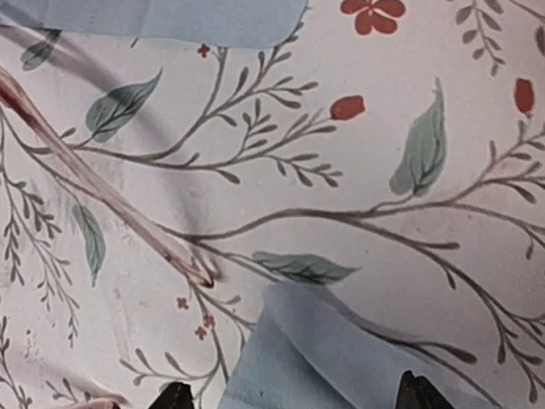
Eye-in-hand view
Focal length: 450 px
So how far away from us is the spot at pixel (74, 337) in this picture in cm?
about 14.5 centimetres

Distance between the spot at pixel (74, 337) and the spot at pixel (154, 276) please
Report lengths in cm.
about 4.4 centimetres

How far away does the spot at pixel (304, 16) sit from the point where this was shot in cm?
about 11.9 centimetres

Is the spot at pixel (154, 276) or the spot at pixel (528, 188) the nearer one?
the spot at pixel (528, 188)

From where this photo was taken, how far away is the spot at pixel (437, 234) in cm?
about 11.3 centimetres

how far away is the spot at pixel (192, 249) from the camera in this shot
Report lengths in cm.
about 13.1 centimetres

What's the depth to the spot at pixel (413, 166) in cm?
about 11.4 centimetres

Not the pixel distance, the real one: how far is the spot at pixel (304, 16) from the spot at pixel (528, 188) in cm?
about 7.9 centimetres

